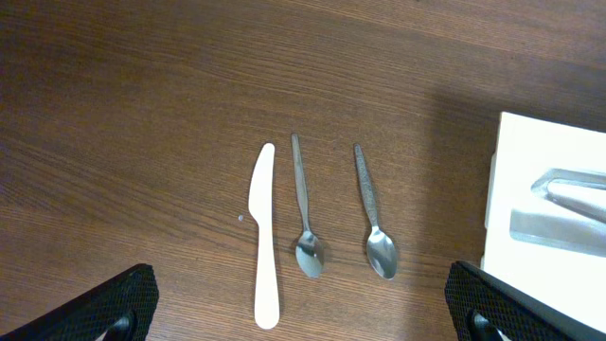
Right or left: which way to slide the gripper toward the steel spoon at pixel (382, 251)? right
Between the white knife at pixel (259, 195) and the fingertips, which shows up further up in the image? the white knife at pixel (259, 195)
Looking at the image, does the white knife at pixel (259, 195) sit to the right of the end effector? no
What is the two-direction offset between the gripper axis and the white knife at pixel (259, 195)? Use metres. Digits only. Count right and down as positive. -0.043, 0.083
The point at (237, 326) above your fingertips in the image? no
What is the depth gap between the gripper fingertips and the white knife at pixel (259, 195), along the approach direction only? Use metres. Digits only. 0.192
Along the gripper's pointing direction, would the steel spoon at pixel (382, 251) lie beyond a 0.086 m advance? yes
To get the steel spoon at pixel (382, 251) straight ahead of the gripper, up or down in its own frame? down
